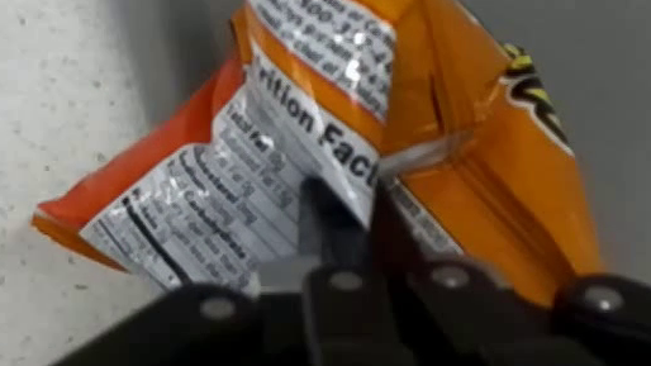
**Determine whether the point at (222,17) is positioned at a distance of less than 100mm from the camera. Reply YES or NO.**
NO

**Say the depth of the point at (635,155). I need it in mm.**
253mm

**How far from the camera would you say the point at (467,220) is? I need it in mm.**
175mm

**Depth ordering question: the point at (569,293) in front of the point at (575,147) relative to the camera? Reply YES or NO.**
YES

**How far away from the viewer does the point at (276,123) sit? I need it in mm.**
164mm

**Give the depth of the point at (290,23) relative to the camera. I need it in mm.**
155mm

